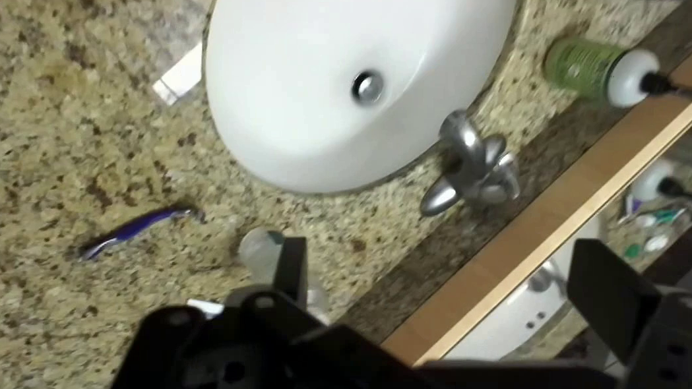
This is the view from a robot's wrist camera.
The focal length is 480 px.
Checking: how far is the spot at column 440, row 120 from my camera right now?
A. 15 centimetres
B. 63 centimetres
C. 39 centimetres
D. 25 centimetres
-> B
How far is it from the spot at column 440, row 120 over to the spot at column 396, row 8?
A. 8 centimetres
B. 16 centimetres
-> B
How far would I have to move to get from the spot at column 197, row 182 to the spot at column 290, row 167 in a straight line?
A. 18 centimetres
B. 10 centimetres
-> B
